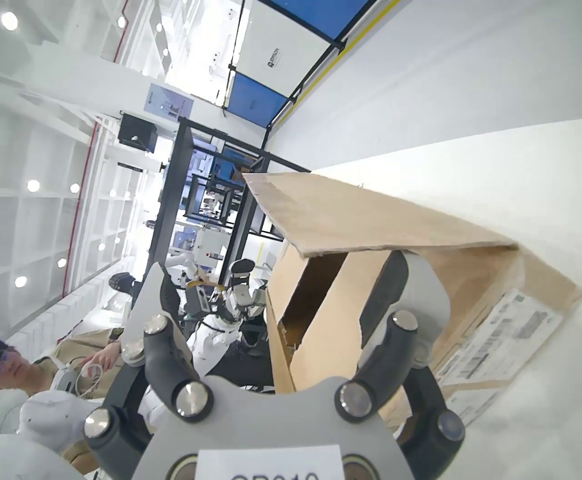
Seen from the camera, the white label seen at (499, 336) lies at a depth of 0.16 meters.
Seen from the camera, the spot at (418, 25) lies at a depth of 1.29 meters.
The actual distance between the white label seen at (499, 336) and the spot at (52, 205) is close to 5.59 meters.
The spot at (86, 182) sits 4.14 meters from the camera.
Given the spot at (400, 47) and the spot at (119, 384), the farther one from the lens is the spot at (400, 47).
